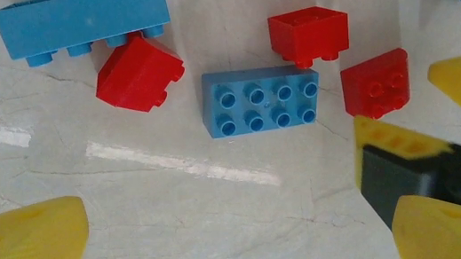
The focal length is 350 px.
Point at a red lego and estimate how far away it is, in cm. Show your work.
Position in the image: (306, 35)
Endpoints: (272, 45), (347, 30)
Span in pixels = sqrt((347 - 272)**2 + (45 - 30)**2) = 76 px
Real span ~ 4.1 cm
Distance from the camera = focal length * real span / span in pixels = 350 * 4.1 / 76 = 18.9 cm
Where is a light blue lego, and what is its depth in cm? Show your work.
Position in the image: (258, 99)
Endpoints: (258, 69), (264, 130)
Span in pixels = sqrt((264 - 258)**2 + (130 - 69)**2) = 61 px
Real span ~ 3.4 cm
Distance from the camera = focal length * real span / span in pixels = 350 * 3.4 / 61 = 19.5 cm
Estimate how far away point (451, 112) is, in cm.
27.3
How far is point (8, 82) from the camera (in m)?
0.164
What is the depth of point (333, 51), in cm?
18.1
